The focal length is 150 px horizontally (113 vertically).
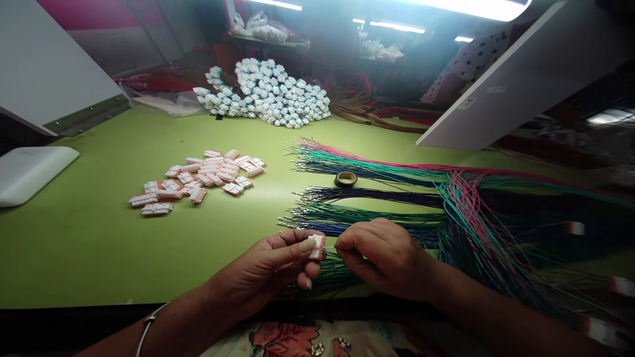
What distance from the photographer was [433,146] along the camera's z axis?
1.682 ft

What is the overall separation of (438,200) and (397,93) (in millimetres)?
1964

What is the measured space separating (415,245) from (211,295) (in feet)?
0.670

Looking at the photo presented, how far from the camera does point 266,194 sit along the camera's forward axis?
29.6 centimetres

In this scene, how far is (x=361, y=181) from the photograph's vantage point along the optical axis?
347 millimetres

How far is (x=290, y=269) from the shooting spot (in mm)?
188

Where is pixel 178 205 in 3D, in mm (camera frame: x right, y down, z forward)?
(-240, 55, 257)

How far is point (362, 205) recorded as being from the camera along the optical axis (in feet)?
0.996

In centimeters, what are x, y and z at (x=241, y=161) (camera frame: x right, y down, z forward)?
(-17.4, -5.6, 33.2)

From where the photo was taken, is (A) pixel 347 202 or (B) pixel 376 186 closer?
(A) pixel 347 202

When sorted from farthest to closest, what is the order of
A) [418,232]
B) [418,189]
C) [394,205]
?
1. [418,189]
2. [394,205]
3. [418,232]

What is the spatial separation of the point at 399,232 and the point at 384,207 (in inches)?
5.72

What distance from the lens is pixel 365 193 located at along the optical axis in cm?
32.4

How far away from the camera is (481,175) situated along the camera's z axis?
39.9 cm

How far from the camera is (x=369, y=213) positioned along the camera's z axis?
0.956 feet

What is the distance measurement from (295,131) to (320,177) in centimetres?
22.7

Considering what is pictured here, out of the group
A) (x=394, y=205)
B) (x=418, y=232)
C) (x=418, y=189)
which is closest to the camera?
(x=418, y=232)

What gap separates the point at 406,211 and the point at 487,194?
237mm

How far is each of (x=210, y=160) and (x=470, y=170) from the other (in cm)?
65.2

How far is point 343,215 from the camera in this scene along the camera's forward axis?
282mm

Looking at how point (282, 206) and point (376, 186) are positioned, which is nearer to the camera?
point (282, 206)

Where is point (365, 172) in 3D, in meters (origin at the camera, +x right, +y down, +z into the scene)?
(0.103, -0.025, 0.371)

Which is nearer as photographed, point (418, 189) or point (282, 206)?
point (282, 206)
